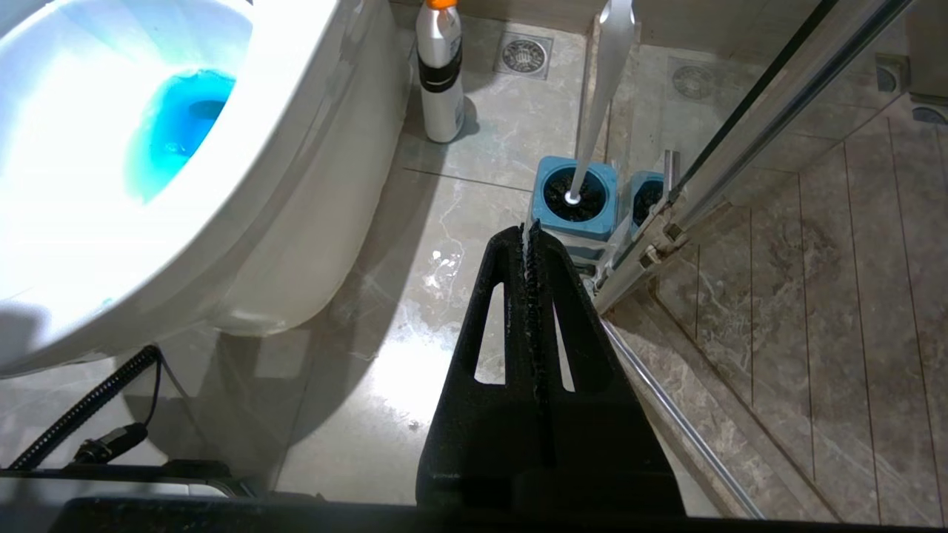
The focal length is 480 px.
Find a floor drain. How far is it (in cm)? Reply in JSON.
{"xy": [692, 78], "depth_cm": 87.2}
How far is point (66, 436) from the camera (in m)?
0.618
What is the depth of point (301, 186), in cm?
47.6
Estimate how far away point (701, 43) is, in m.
0.865
